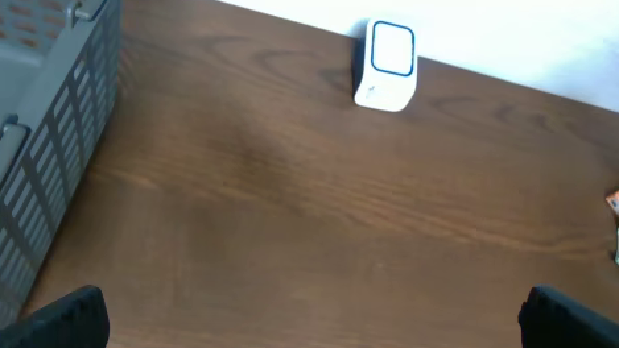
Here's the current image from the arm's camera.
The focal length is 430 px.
* **pixel [271, 41] distance from viewpoint:** 0.688 m.
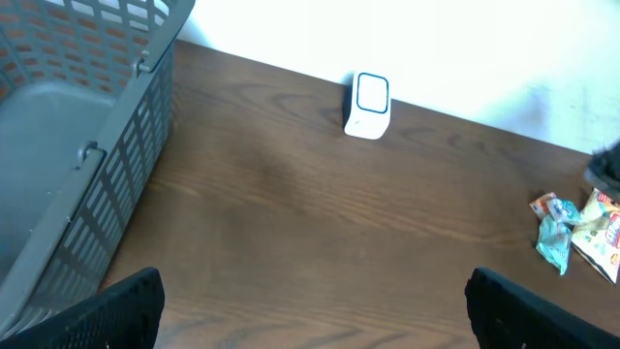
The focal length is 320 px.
* **pixel [428, 140] distance from viewpoint:** 0.748 m.
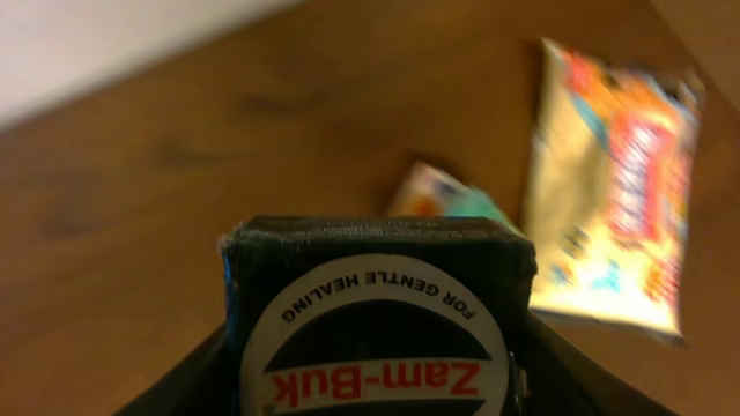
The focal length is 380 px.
* **pixel [300, 141] distance from viewpoint:** 0.302 m.
